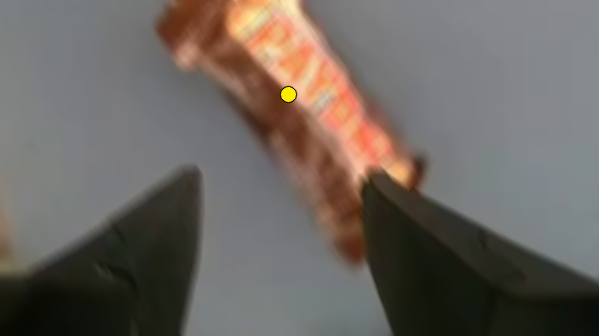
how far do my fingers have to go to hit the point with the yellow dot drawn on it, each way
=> right: 0.002 m, up: 0.016 m and forward: 0.019 m
